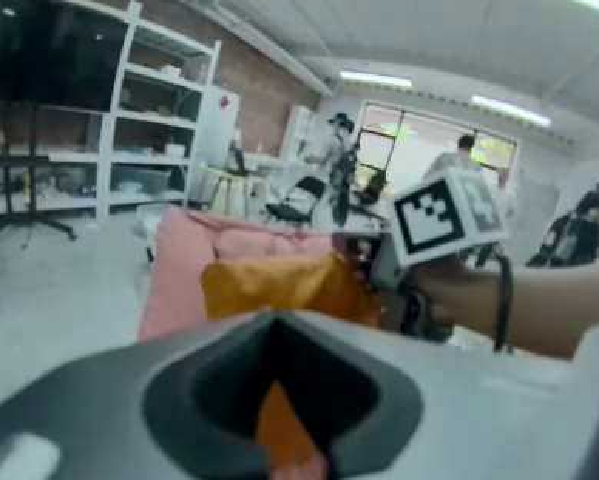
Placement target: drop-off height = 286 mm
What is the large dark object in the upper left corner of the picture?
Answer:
It appears to be a large display screen on a stand.
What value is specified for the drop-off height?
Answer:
286 mm
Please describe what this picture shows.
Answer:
The picture shows a wide-angle view of a bright workshop-like room with shelving, people in the background, a pink padded item with an orange piece on it, and a hand holding a device bearing a black-and-white marker.
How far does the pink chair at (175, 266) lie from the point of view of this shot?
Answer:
About 0.4 metres
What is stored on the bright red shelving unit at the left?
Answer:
The shelving unit at the left is white rather than red, and it holds assorted items, including a bin.
